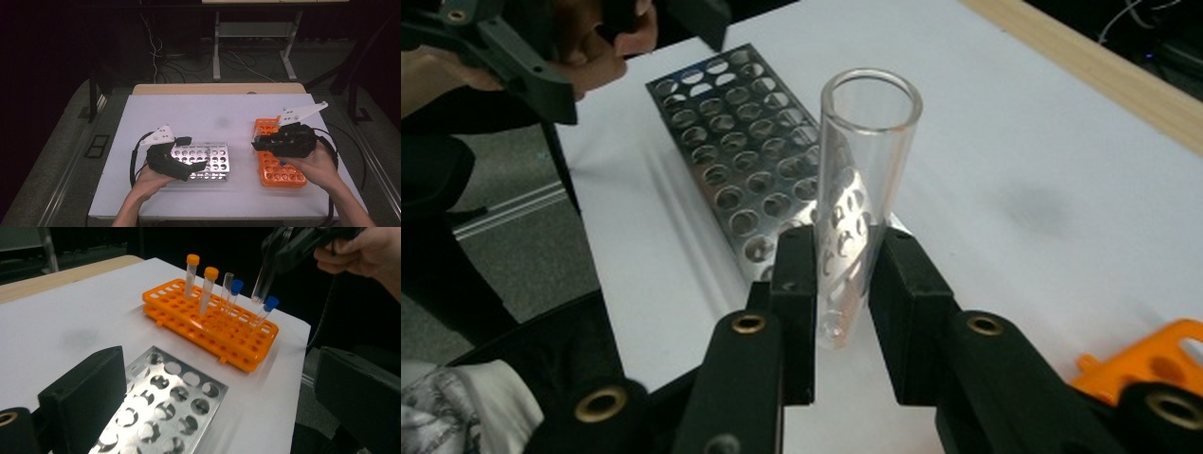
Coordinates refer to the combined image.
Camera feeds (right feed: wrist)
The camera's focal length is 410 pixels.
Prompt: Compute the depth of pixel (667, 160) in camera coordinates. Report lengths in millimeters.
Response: 403

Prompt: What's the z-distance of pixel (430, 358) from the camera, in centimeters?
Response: 103

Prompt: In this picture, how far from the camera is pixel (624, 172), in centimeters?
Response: 40

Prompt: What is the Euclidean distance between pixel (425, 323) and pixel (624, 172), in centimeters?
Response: 112

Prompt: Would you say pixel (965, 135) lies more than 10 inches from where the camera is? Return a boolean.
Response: true

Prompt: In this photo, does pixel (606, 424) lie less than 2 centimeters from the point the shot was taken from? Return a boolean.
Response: false

